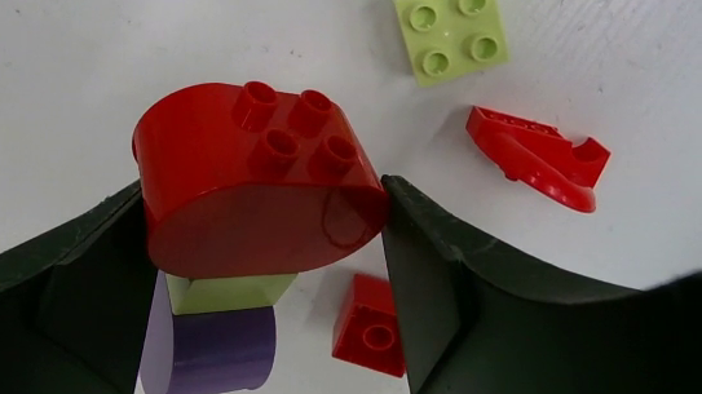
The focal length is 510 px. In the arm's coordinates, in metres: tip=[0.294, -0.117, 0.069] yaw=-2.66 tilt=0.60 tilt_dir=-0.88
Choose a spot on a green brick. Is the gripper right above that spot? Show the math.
Green brick: at (450, 21)
Where the gripper would land: (272, 186)
Error right in the picture ≈ 0.053 m
Error up in the picture ≈ 0.045 m
Picture right, in the arm's axes = (cos(yaw), sin(yaw)) = (cos(-2.66), sin(-2.66)) = (-0.886, -0.463)
Picture up, in the arm's axes = (-sin(yaw), cos(yaw)) = (0.463, -0.886)
Move = error right × picture right + error up × picture up = 0.053 × (-0.886, -0.463) + 0.045 × (0.463, -0.886) = (-0.026, -0.064) m
New position = tip + move = (0.294, -0.117) + (-0.026, -0.064) = (0.268, -0.181) m
Length of the move = √((-0.026)² + (-0.064)²) = 0.069 m
Lined up (within 0.02 m)? 0.069 ≥ 0.02, so no
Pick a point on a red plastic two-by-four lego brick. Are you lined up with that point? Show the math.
Red plastic two-by-four lego brick: at (260, 185)
Where the gripper would land: (272, 186)
Error right in the picture ≈ 0.005 m (as if seen from straight overhead; perspective puts the point's pixel left of the landing spot)
Error up in the picture ≈ 0.018 m
Picture right, in the arm's axes = (cos(yaw), sin(yaw)) = (cos(-2.66), sin(-2.66)) = (-0.886, -0.463)
Picture up, in the arm's axes = (-sin(yaw), cos(yaw)) = (0.463, -0.886)
Move = error right × picture right + error up × picture up = 0.005 × (-0.886, -0.463) + 0.018 × (0.463, -0.886) = (0.004, -0.018) m
New position = tip + move = (0.294, -0.117) + (0.004, -0.018) = (0.298, -0.135) m
Length of the move = √(0.004² + (-0.018)²) = 0.018 m
Lined up (within 0.02 m)? 0.018 < 0.02, so yes
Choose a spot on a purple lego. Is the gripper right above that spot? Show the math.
Purple lego: at (198, 355)
Where the gripper would land: (272, 186)
Error right in the picture ≈ -0.019 m
Error up in the picture ≈ -0.047 m
Picture right, in the arm's axes = (cos(yaw), sin(yaw)) = (cos(-2.66), sin(-2.66)) = (-0.886, -0.463)
Picture up, in the arm's axes = (-sin(yaw), cos(yaw)) = (0.463, -0.886)
Move = error right × picture right + error up × picture up = -0.019 × (-0.886, -0.463) + (-0.047) × (0.463, -0.886) = (-0.005, 0.050) m
New position = tip + move = (0.294, -0.117) + (-0.005, 0.050) = (0.289, -0.067) m
Length of the move = √((-0.005)² + 0.050²) = 0.050 m
Lined up (within 0.02 m)? 0.050 ≥ 0.02, so no
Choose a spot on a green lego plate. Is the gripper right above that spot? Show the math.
Green lego plate: at (232, 292)
Where the gripper would land: (272, 186)
Error right in the picture ≈ -0.010 m
Error up in the picture ≈ -0.028 m
Picture right, in the arm's axes = (cos(yaw), sin(yaw)) = (cos(-2.66), sin(-2.66)) = (-0.886, -0.463)
Picture up, in the arm's axes = (-sin(yaw), cos(yaw)) = (0.463, -0.886)
Move = error right × picture right + error up × picture up = -0.010 × (-0.886, -0.463) + (-0.028) × (0.463, -0.886) = (-0.004, 0.029) m
New position = tip + move = (0.294, -0.117) + (-0.004, 0.029) = (0.290, -0.088) m
Length of the move = √((-0.004)² + 0.029²) = 0.029 m
Lined up (within 0.02 m)? 0.029 ≥ 0.02, so no
